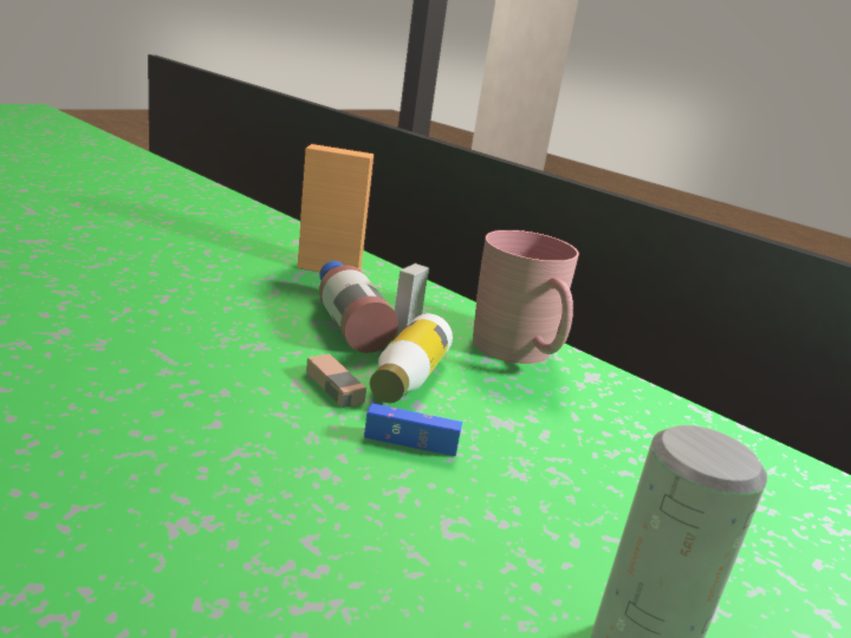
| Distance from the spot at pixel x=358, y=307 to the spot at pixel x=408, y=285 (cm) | 5.9 |
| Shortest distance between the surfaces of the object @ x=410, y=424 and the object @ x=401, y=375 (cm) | 2.9 |
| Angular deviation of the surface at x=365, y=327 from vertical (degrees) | 0 |
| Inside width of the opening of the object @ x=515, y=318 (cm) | 8.7 |
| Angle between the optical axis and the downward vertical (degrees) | 67 |
